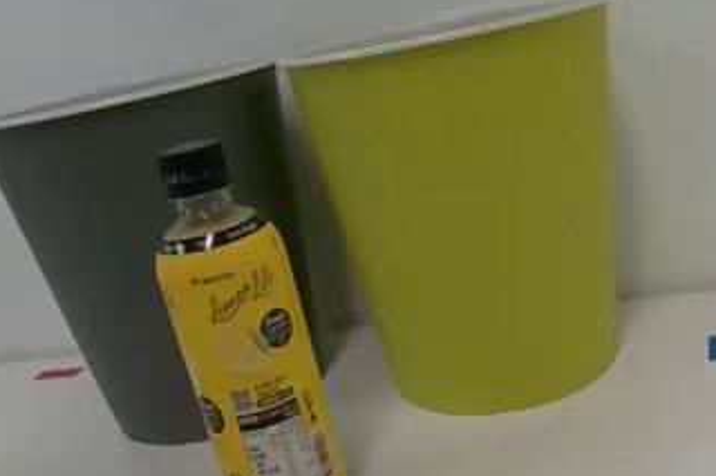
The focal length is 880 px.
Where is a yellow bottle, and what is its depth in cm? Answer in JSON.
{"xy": [231, 296], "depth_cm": 41.0}
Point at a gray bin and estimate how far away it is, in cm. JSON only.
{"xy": [90, 197], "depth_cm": 51.0}
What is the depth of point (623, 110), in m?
0.64
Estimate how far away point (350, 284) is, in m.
0.73
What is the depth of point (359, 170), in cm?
49.9
